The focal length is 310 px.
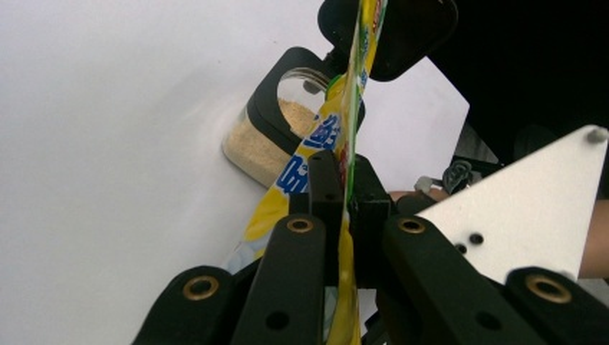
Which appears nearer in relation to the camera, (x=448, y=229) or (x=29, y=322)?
(x=448, y=229)

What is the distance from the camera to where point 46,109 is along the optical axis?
0.205 m

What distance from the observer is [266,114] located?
0.628 ft

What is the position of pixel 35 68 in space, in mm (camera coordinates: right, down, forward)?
(-182, -70, 209)

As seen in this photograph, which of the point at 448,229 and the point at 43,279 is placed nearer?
the point at 448,229

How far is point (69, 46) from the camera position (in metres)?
0.223

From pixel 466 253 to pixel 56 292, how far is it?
21.8cm

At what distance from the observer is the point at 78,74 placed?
0.723ft

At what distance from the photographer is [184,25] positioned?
0.273m

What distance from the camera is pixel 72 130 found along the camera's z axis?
0.685 ft

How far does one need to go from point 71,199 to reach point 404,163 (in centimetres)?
31.0

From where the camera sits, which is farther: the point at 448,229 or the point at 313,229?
the point at 448,229

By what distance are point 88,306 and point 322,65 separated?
218 mm

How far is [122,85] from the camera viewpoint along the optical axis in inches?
9.18

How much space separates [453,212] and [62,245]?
0.217 metres

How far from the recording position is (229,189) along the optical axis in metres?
0.250

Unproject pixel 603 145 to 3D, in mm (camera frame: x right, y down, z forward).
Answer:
(109, -10, 113)

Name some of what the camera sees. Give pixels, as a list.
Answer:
- jar (269, 141)
- pouch (342, 154)
